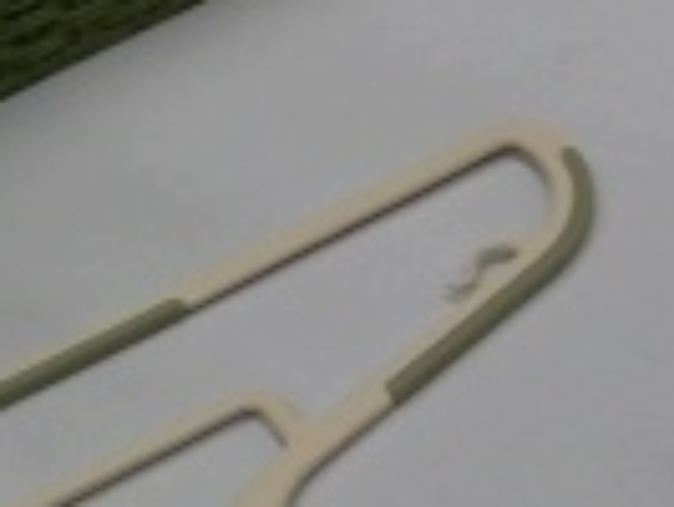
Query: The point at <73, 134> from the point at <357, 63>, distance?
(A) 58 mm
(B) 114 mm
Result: (B)
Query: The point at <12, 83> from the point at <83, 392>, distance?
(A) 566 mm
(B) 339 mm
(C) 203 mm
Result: (C)
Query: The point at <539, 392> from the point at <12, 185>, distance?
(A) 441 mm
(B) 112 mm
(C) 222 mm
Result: (C)
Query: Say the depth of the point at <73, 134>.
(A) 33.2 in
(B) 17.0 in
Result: (B)
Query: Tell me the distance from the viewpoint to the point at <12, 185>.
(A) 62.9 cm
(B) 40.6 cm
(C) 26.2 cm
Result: (B)
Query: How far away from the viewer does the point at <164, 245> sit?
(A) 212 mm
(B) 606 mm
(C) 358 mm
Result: (C)
